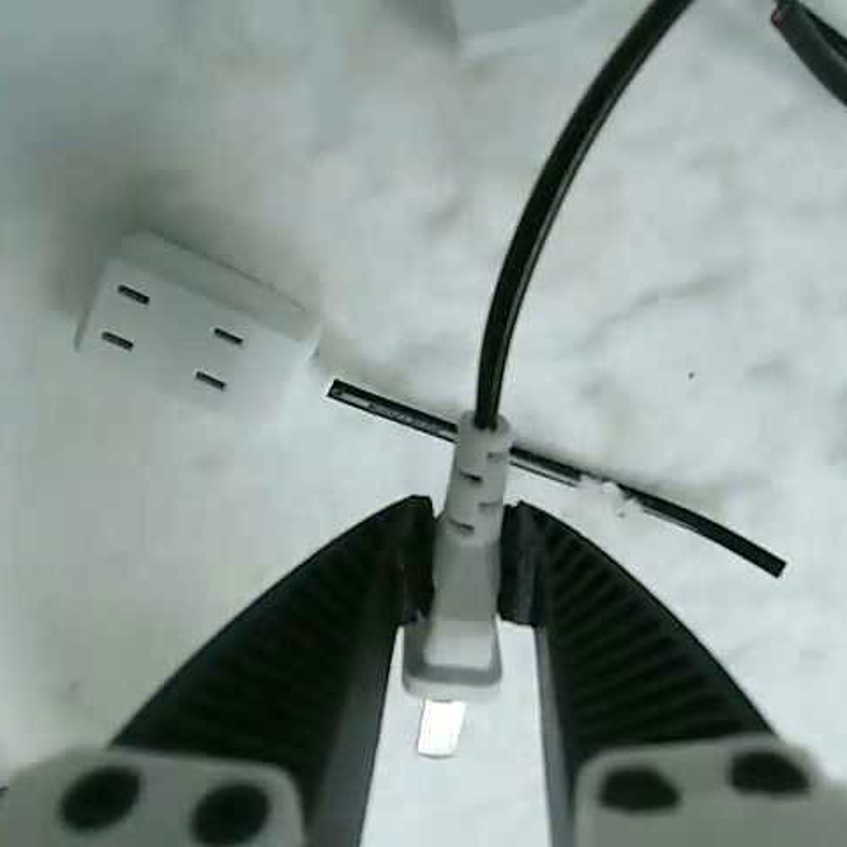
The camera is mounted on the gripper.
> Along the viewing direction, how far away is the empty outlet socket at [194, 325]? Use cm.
19.3 centimetres
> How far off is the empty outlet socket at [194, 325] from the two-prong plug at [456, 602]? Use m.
0.106 metres
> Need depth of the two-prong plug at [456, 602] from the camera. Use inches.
5.0 inches
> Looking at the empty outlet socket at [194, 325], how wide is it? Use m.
0.033 metres
